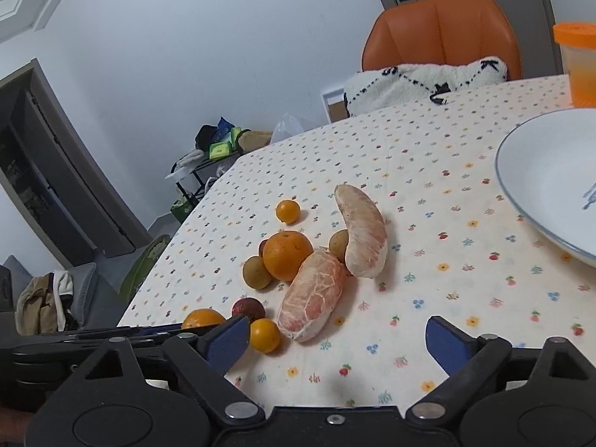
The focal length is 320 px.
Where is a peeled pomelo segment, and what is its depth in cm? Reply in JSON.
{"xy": [365, 250], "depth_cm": 21.8}
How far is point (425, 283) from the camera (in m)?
0.213
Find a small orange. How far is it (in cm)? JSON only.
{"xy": [287, 211], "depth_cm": 32.9}
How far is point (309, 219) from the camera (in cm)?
33.1
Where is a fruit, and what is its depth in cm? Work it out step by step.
Location: (285, 251)
Endpoints: (270, 274), (299, 233)
Span in the image = √((299 − 270)² + (274 − 233)²) = 50 px
Real span ≈ 4.1 cm
Distance from the camera = focal length × real span ÷ span in the image = 320 × 4.1 ÷ 50 = 26.2 cm
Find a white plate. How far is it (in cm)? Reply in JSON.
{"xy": [586, 174], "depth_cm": 20.9}
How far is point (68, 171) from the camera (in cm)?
205.1
